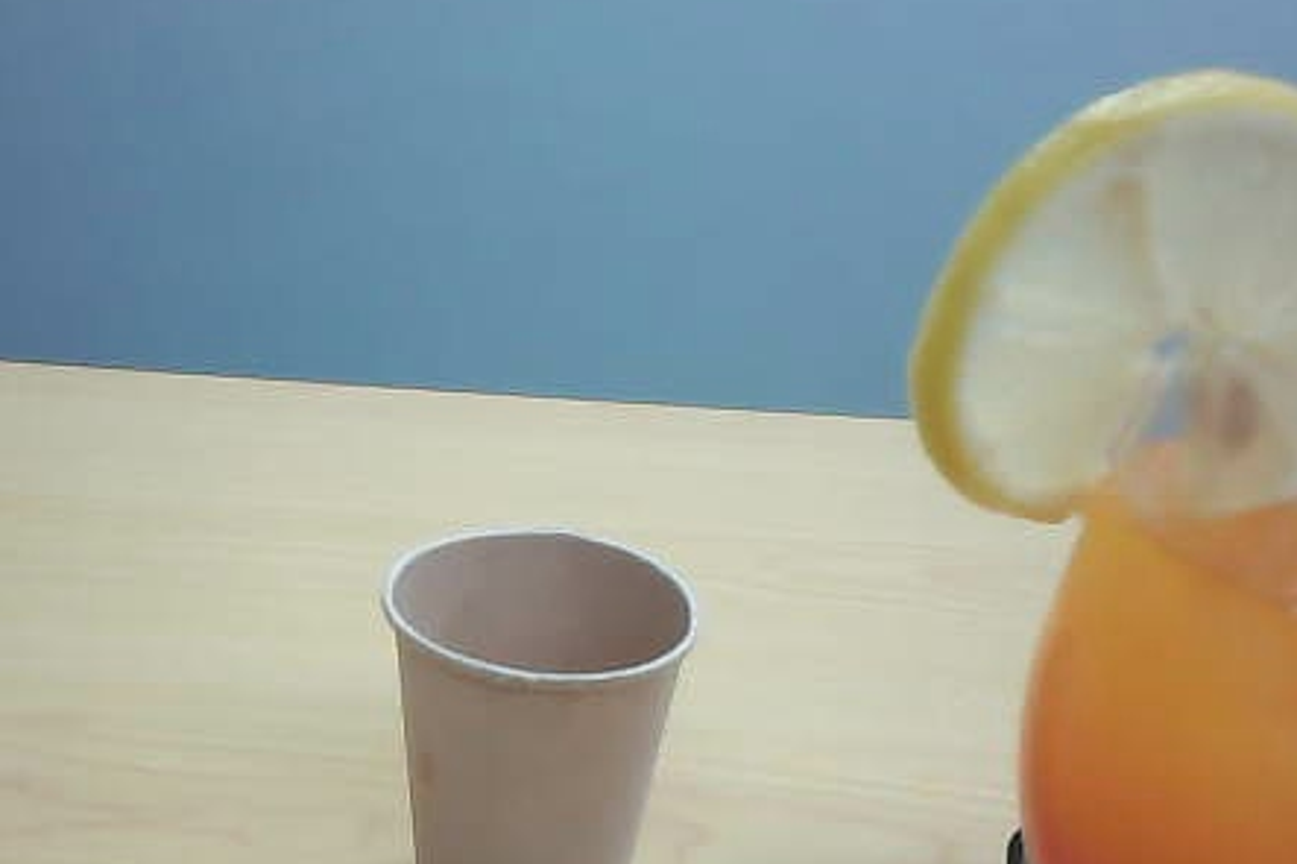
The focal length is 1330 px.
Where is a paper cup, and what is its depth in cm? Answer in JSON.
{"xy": [543, 639], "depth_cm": 35.0}
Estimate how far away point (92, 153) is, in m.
0.679
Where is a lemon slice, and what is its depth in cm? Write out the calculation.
Location: (1175, 273)
Opposite edges: (1155, 80), (1155, 437)
Size in the image = 437 − 80 = 357 px
True size ≈ 4.0 cm
Distance = focal length × true size / size in the image = 1330 × 4.0 / 357 = 14.9 cm
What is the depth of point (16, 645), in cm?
46.3
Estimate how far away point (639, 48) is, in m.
0.637
